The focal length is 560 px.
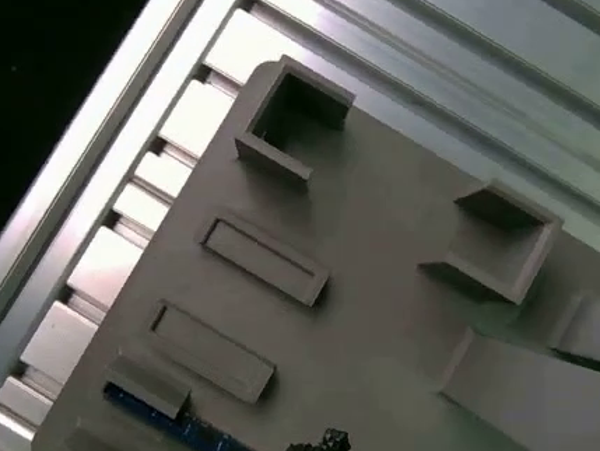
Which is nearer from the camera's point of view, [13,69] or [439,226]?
[439,226]

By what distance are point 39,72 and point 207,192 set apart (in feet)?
3.188

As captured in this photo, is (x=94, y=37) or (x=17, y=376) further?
(x=94, y=37)

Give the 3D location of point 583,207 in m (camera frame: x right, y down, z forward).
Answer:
(0.133, -0.008, 0.264)

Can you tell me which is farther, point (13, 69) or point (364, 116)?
point (13, 69)

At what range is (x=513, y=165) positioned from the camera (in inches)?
10.35

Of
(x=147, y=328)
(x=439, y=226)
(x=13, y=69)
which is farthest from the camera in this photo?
(x=13, y=69)

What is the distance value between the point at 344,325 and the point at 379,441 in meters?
0.054

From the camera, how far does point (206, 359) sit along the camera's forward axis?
232 millimetres

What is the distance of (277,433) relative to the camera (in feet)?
0.792

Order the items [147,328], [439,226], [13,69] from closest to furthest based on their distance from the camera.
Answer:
[147,328]
[439,226]
[13,69]

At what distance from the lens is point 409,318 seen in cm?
24.7

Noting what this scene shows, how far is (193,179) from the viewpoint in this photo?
248 millimetres

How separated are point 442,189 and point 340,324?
7.6 cm

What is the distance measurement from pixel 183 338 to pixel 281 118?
105 millimetres

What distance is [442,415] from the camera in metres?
0.246

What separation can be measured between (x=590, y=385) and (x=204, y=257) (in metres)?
0.157

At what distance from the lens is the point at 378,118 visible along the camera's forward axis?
0.259 metres

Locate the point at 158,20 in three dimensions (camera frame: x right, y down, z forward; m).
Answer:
(-0.066, -0.095, 0.257)

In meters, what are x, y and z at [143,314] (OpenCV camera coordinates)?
(-0.069, 0.039, 0.242)

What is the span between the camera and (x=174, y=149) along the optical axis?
256mm

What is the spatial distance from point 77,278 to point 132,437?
0.246 feet

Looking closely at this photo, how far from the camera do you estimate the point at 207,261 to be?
245 mm
